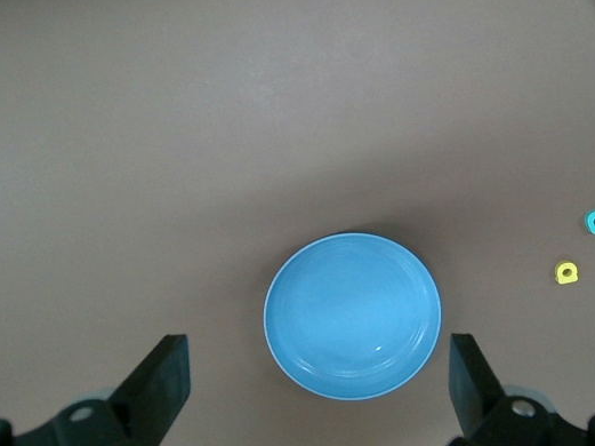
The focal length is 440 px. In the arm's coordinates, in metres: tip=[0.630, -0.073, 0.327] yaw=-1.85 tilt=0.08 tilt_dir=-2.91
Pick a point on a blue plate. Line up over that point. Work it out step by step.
Blue plate: pixel (352, 313)
Where the gripper would land: (326, 184)
Gap right in the picture ~ 0.026 m
Gap up in the picture ~ -0.151 m
Picture right, in the arm's axes = (cos(yaw), sin(yaw)) = (cos(-1.85), sin(-1.85)) = (-0.276, -0.961)
Picture up, in the arm's axes = (-sin(yaw), cos(yaw)) = (0.961, -0.276)
Move = gap right * picture right + gap up * picture up = 0.026 * (-0.276, -0.961) + (-0.151) * (0.961, -0.276) = (-0.152, 0.017) m
Goal = tip + move = (0.630, -0.073) + (-0.152, 0.017) = (0.478, -0.056) m
Length of the move = sqrt((-0.152)**2 + 0.017**2) = 0.153 m
Already lined up (within 0.02 m)? 0.153 >= 0.02, so no
